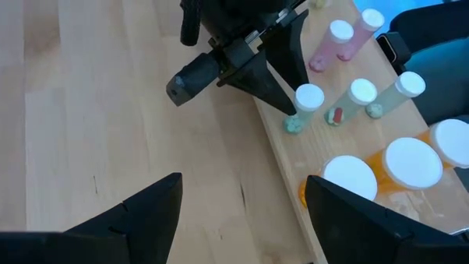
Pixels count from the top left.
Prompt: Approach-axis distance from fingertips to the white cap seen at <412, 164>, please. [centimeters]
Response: It's 9.7 cm.

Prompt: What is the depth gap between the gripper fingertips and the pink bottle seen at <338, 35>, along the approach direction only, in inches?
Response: 7.6 in from the fingertips.

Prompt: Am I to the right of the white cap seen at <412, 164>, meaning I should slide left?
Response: No.

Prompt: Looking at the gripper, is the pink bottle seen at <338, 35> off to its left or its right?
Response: It's right for the pink bottle seen at <338, 35>.

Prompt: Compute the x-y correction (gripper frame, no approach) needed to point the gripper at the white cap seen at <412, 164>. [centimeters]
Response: You'd move 15.1 cm right and 3.4 cm down.

